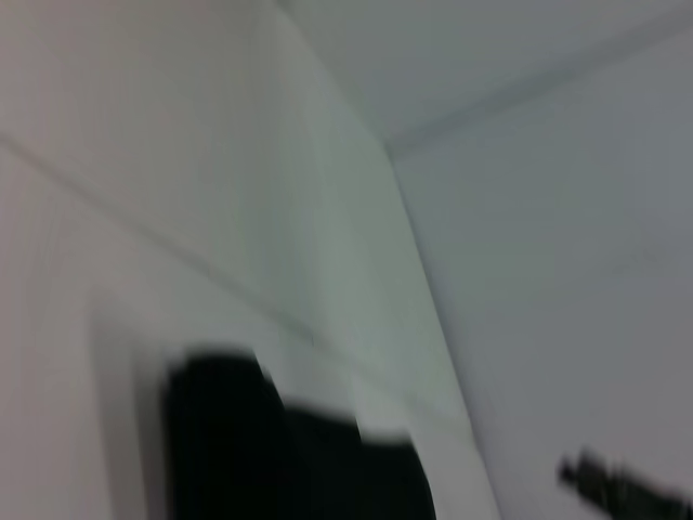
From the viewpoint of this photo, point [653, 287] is 85cm away.
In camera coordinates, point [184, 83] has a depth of 50cm.
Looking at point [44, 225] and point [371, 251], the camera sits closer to point [44, 225].
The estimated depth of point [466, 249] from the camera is 101cm.
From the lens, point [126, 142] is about 39cm away.
